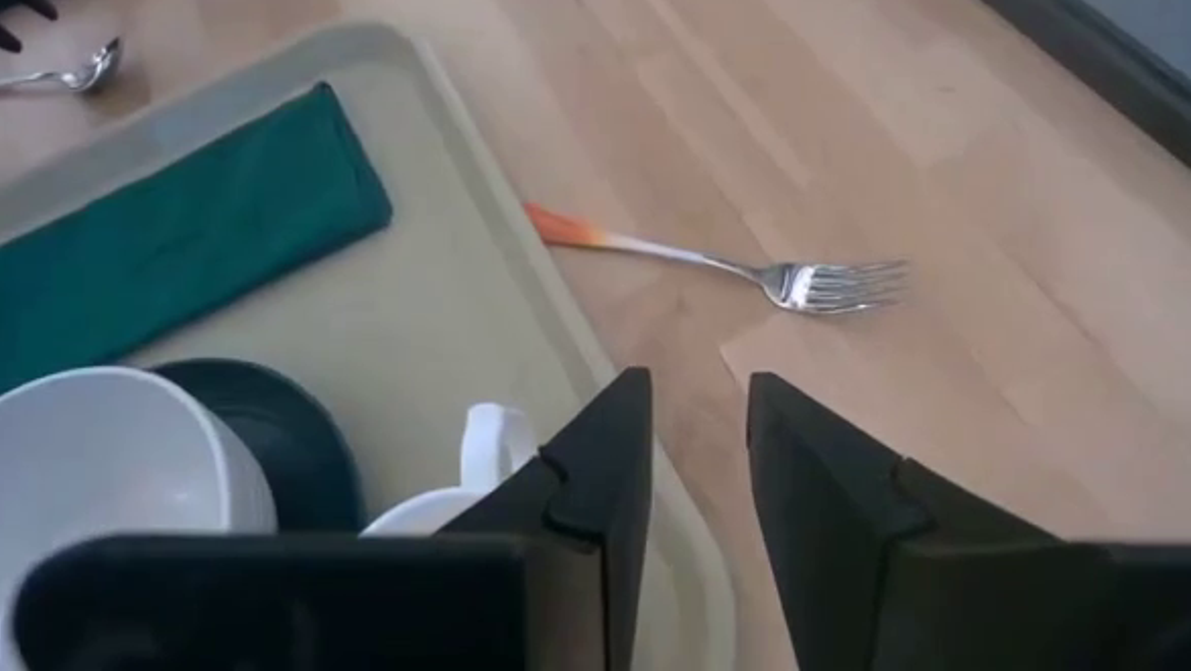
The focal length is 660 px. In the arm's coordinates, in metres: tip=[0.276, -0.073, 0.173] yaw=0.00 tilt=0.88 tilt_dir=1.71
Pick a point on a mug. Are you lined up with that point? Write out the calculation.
Mug: pixel (500, 446)
Spot straight below the gripper: (740, 569)
Offset right in the picture ≈ -0.076 m
Offset up in the picture ≈ 0.030 m
Picture right, in the arm's axes = (cos(yaw), sin(yaw)) = (cos(0.00), sin(0.00)) = (1.000, 0.000)
Picture up, in the arm's axes = (-sin(yaw), cos(yaw)) = (0.000, 1.000)
Move = offset right · picture right + offset up · picture up = -0.076 · (1.000, 0.000) + 0.030 · (0.000, 1.000) = (-0.076, 0.030) m
Target = tip + move = (0.276, -0.073) + (-0.076, 0.030) = (0.200, -0.043) m
Length of the move = √((-0.076)² + 0.030²) = 0.082 m
Lined up (within 0.02 m)? 0.082 ≥ 0.02, so no
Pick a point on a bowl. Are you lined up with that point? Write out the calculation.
Bowl: pixel (116, 460)
Spot straight below the gripper: (740, 569)
Offset right in the picture ≈ -0.262 m
Offset up in the picture ≈ 0.040 m
Picture right, in the arm's axes = (cos(yaw), sin(yaw)) = (cos(0.00), sin(0.00)) = (1.000, 0.000)
Picture up, in the arm's axes = (-sin(yaw), cos(yaw)) = (0.000, 1.000)
Move = offset right · picture right + offset up · picture up = -0.262 · (1.000, 0.000) + 0.040 · (0.000, 1.000) = (-0.262, 0.040) m
Target = tip + move = (0.276, -0.073) + (-0.262, 0.040) = (0.014, -0.033) m
Length of the move = √((-0.262)² + 0.040²) = 0.265 m
Lined up (within 0.02 m)? 0.265 ≥ 0.02, so no
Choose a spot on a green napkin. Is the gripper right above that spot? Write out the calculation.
Green napkin: pixel (269, 196)
Spot straight below the gripper: (740, 569)
Offset right in the picture ≈ -0.259 m
Offset up in the picture ≈ 0.205 m
Picture right, in the arm's axes = (cos(yaw), sin(yaw)) = (cos(0.00), sin(0.00)) = (1.000, 0.000)
Picture up, in the arm's axes = (-sin(yaw), cos(yaw)) = (0.000, 1.000)
Move = offset right · picture right + offset up · picture up = -0.259 · (1.000, 0.000) + 0.205 · (0.000, 1.000) = (-0.259, 0.205) m
Target = tip + move = (0.276, -0.073) + (-0.259, 0.205) = (0.017, 0.132) m
Length of the move = √((-0.259)² + 0.205²) = 0.330 m
Lined up (within 0.02 m)? 0.330 ≥ 0.02, so no
